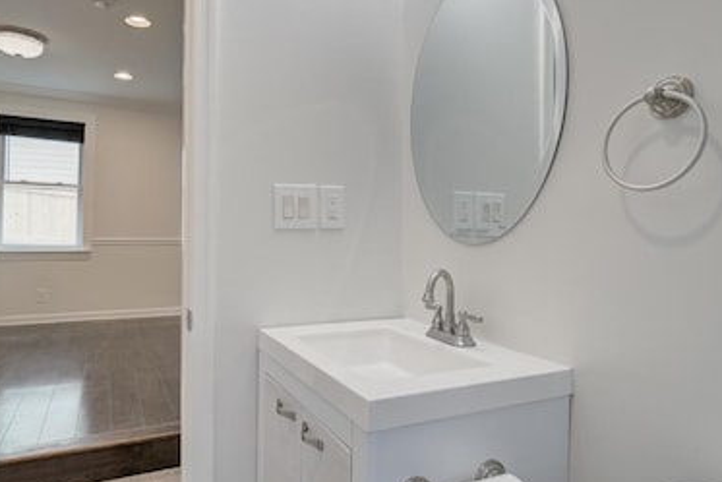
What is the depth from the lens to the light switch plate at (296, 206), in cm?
135.2
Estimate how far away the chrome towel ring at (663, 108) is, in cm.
77.2
